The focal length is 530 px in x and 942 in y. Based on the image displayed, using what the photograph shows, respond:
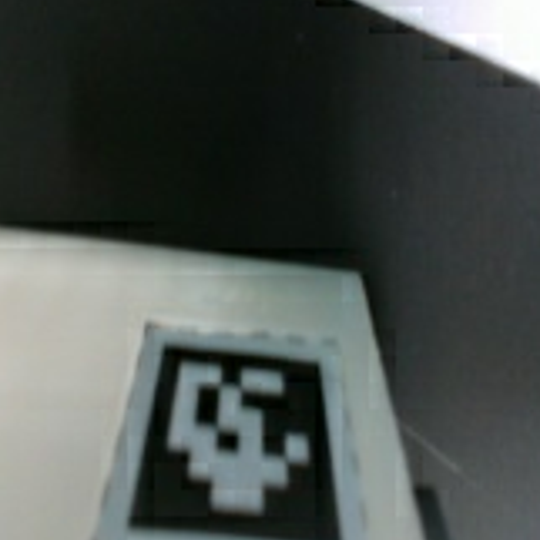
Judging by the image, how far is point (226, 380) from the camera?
68mm

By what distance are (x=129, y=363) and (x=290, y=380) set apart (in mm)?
21

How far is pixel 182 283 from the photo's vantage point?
8.0cm

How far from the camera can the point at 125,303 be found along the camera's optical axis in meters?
0.076

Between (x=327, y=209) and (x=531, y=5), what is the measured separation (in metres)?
0.034

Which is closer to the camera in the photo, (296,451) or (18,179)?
(296,451)

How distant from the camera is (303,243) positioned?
0.087m

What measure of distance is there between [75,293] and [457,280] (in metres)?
0.060

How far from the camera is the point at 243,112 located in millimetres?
82

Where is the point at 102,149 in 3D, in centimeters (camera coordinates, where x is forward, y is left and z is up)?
(8.3, 2.7, 1.1)

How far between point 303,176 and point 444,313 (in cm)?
2.8

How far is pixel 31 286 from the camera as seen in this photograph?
2.98 inches

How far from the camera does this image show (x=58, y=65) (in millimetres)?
81

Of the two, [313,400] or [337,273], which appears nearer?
[313,400]

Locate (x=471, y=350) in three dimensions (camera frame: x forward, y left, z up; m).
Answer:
(0.091, -0.034, -0.008)

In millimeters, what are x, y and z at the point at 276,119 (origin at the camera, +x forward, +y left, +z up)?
(83, -1, 13)

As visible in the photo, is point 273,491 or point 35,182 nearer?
point 273,491

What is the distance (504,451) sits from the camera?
0.095 metres

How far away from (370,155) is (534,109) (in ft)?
0.083

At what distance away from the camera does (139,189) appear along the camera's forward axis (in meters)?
0.085
